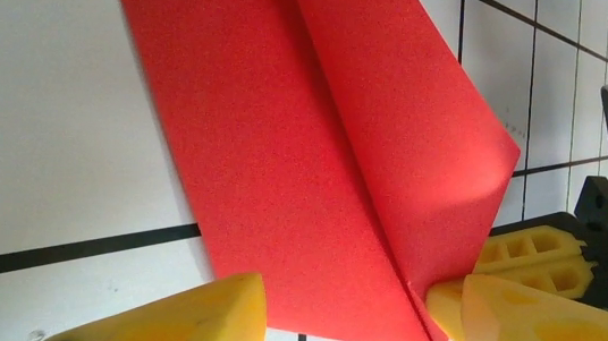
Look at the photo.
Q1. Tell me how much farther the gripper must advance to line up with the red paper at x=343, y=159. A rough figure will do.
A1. 7 centimeters ahead.

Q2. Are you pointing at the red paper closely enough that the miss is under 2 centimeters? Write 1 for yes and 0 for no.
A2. 1

